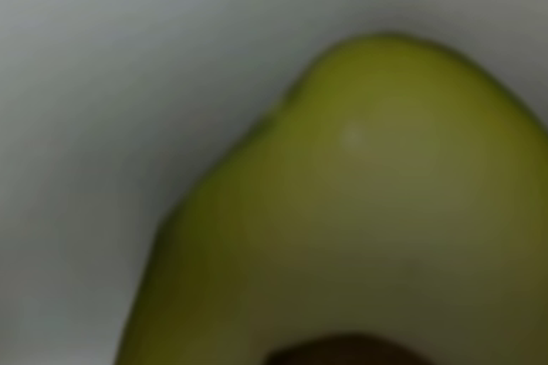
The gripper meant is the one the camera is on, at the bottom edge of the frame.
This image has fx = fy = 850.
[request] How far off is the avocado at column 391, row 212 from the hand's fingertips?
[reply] 1.5 inches
